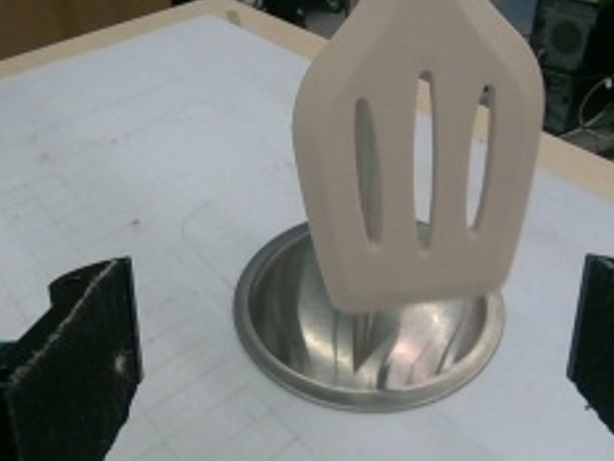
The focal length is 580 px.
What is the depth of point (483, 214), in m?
0.18
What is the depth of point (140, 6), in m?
1.91
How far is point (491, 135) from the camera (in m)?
0.17
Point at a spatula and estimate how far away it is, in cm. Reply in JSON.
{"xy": [425, 30], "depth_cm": 15.4}
